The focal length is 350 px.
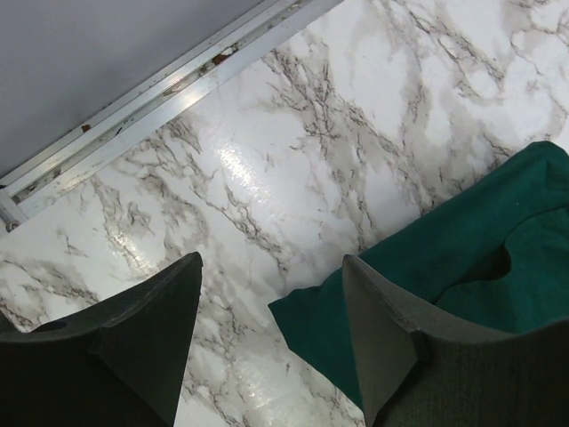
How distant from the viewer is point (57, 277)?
0.316m

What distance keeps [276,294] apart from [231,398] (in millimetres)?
111

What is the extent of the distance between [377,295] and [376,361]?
1.8 cm

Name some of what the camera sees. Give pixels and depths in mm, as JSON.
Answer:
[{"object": "marble bench", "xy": [236, 173], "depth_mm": 338}]

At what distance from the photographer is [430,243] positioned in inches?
11.62

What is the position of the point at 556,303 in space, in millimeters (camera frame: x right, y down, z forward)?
(251, 80, 322)

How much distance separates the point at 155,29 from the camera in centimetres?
28.9

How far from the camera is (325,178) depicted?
1.151 feet

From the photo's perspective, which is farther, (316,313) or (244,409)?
(244,409)

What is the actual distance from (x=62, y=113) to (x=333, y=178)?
25.5cm

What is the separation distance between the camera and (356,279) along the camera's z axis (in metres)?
0.121

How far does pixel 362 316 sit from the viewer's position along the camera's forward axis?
112mm

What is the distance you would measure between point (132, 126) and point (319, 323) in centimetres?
25.1

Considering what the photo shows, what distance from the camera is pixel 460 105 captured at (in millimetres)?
371

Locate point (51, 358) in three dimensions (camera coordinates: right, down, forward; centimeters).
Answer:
(-3.8, 2.3, 5.5)

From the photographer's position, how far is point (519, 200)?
311mm

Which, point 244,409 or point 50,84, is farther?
point 244,409

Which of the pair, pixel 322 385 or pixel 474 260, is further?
pixel 322 385
